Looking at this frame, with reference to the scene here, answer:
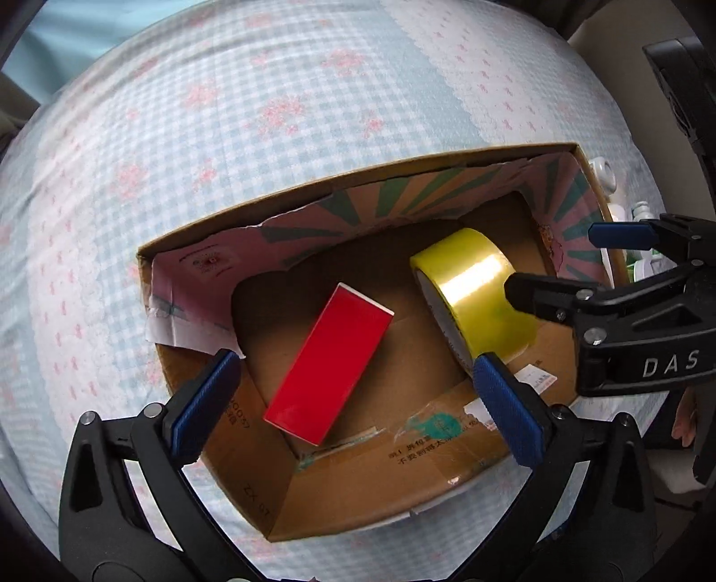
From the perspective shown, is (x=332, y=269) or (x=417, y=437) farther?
(x=332, y=269)

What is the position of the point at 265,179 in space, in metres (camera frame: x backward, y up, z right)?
(-0.222, 0.086, -0.081)

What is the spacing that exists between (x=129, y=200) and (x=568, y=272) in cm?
45.1

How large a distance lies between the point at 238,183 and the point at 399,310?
17.7 cm

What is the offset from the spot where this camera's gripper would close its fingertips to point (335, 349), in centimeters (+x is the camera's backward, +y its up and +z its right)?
(-4.6, -1.3, -1.4)

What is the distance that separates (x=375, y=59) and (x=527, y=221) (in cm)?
25.8

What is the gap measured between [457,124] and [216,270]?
0.886 feet

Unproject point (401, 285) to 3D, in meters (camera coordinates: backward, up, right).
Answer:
(-0.216, -0.006, 0.035)

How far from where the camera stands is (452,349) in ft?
0.694

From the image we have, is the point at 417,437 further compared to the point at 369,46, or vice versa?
the point at 369,46

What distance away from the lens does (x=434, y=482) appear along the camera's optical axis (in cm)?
11.9

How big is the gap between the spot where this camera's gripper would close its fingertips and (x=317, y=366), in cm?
5.6

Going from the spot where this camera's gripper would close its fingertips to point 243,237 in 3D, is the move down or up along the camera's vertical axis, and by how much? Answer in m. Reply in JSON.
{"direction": "up", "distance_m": 0.056}

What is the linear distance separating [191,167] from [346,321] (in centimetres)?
20.9

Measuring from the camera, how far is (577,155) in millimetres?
158

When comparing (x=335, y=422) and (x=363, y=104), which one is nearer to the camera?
(x=335, y=422)

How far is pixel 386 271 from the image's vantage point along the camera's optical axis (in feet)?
0.712

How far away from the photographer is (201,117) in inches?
8.91

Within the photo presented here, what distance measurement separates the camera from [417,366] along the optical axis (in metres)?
0.210

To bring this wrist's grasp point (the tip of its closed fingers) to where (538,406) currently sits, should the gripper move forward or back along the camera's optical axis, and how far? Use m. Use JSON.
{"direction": "back", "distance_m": 0.064}

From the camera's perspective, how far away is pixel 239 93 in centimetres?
23.4

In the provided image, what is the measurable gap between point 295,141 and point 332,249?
0.112 m

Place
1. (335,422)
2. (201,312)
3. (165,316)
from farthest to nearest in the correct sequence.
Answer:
(335,422), (201,312), (165,316)

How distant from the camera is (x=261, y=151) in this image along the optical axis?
0.226 meters

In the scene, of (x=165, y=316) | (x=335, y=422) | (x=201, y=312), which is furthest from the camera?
(x=335, y=422)

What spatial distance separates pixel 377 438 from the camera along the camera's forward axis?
0.189 meters

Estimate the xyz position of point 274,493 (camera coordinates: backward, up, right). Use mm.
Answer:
(-131, -140, -54)
